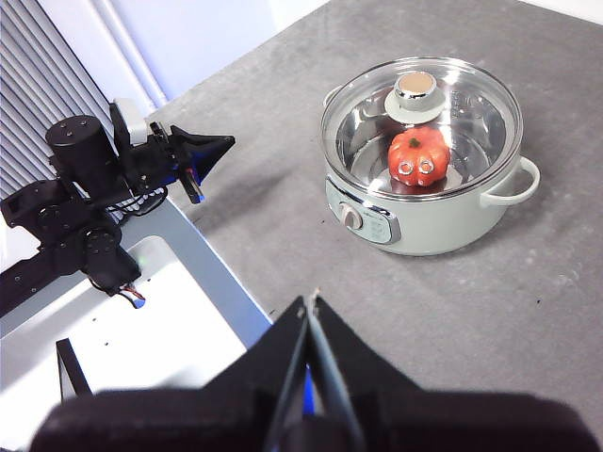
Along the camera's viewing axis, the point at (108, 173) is 48.4 cm out.
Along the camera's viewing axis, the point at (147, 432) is 5.2 cm out.
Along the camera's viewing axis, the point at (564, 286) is 51.1 cm out.
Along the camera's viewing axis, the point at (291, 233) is 64.2 cm out.
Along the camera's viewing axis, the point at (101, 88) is 141.9 cm out.
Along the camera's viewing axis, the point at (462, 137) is 60.5 cm out.
